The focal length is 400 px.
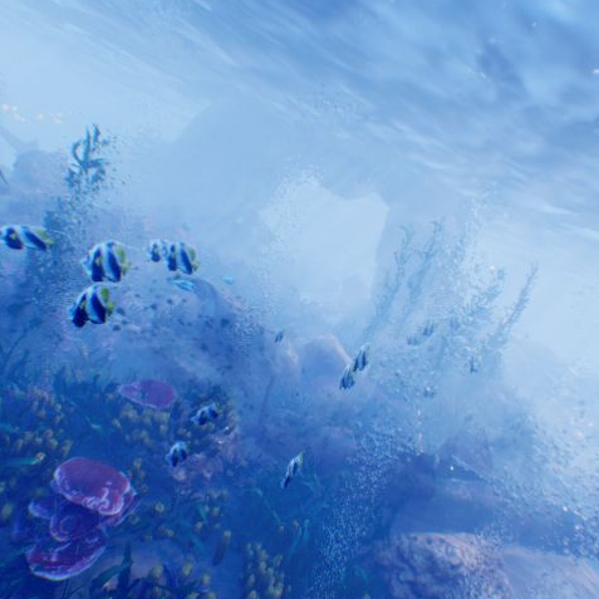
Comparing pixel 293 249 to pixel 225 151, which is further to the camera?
pixel 293 249

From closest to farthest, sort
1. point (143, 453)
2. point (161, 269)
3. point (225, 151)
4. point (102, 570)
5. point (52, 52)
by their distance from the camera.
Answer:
point (102, 570) → point (143, 453) → point (161, 269) → point (225, 151) → point (52, 52)

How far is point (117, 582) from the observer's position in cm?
539

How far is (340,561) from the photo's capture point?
708 centimetres

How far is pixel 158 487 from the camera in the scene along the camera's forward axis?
748 centimetres

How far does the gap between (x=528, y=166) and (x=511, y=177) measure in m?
2.71

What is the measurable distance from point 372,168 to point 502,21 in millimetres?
18616

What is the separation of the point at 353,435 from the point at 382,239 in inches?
977

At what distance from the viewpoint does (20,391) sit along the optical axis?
7.26 metres

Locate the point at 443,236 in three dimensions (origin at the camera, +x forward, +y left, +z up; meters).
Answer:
(28.02, -10.29, 4.45)

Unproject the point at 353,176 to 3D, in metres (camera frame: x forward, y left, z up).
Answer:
(32.75, -4.48, 10.04)

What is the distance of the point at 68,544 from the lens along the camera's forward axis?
5.53 meters

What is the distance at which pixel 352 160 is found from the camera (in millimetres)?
29218

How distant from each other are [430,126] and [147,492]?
19.8 meters

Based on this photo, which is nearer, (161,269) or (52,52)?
(161,269)

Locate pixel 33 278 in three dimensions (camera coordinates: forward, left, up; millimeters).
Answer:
(10552, 6674, 532)

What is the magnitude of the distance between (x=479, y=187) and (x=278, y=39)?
16.5m

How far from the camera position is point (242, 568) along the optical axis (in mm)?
6824

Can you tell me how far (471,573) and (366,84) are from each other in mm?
18533

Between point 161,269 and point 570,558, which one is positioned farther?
point 161,269

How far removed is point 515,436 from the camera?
16.6 meters

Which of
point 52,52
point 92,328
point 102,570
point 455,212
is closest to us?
point 102,570

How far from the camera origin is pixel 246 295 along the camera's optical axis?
949 inches
